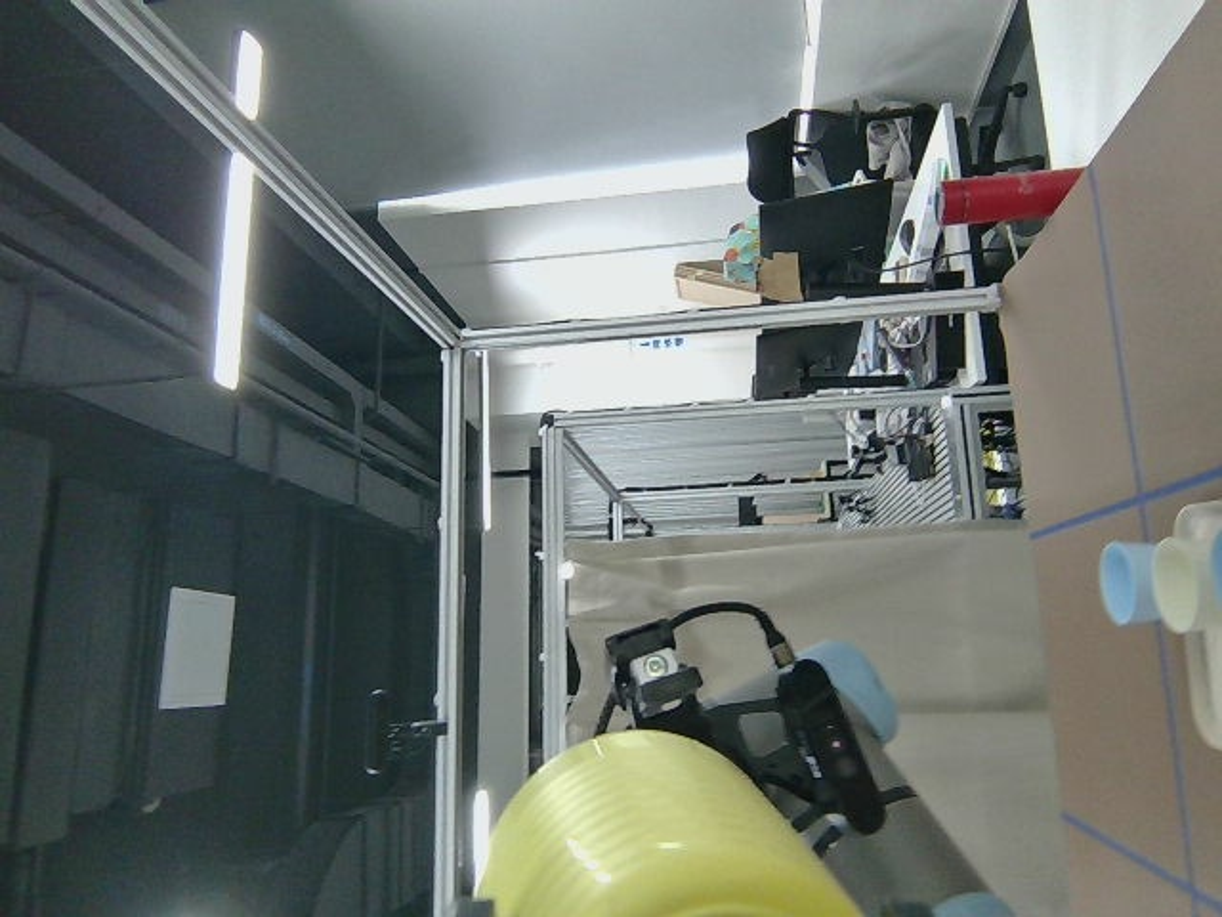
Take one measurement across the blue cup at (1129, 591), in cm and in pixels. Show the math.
Real size ≈ 7.3 cm
Endpoints: (1125, 544), (1132, 624)
Size in the image = √((1132 − 1125)² + (624 − 544)²) = 80 px
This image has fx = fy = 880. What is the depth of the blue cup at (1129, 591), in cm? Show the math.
Depth = focal length × real size ÷ size in the image = 880 × 7.3 ÷ 80 = 80.3 cm
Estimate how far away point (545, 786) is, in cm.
21.0
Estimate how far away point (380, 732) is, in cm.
135.8
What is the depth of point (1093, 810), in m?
1.147
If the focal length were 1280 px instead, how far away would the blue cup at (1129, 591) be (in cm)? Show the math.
Depth = focal length × real size ÷ size in the image = 1280 × 7.3 ÷ 80 = 116.8 cm
